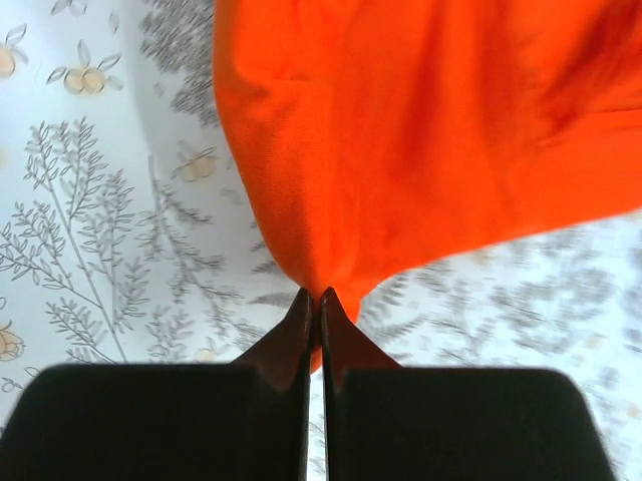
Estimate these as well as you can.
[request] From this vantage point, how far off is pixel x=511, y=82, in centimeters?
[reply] 21.3 cm from the camera.
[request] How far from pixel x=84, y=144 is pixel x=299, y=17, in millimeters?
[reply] approx 116 mm
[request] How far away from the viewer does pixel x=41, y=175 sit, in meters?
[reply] That's 0.183 m.
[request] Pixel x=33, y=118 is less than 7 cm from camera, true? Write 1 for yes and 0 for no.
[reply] 0
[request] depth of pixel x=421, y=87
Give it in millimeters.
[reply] It's roughly 204 mm from the lens.
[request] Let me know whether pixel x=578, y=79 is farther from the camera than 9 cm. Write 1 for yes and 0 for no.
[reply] 1
